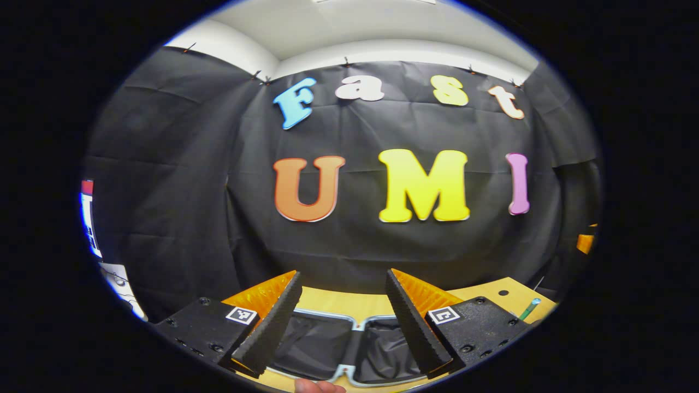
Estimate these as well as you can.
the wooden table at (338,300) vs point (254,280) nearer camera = The wooden table at (338,300).
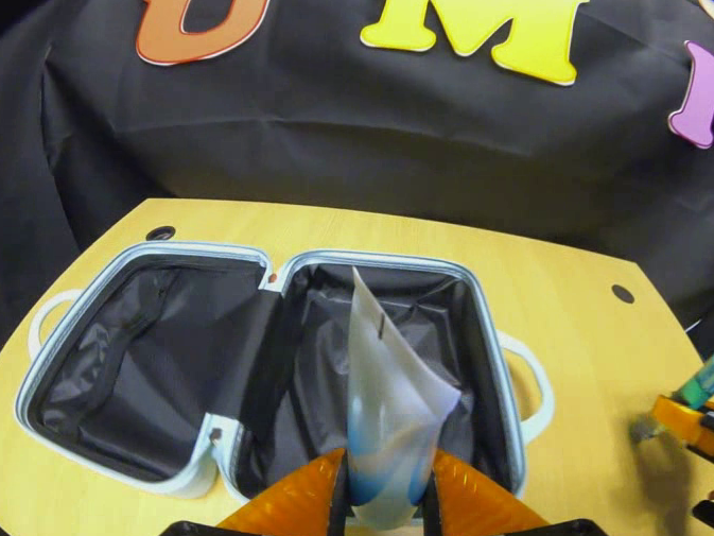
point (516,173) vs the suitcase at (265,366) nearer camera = The suitcase at (265,366).
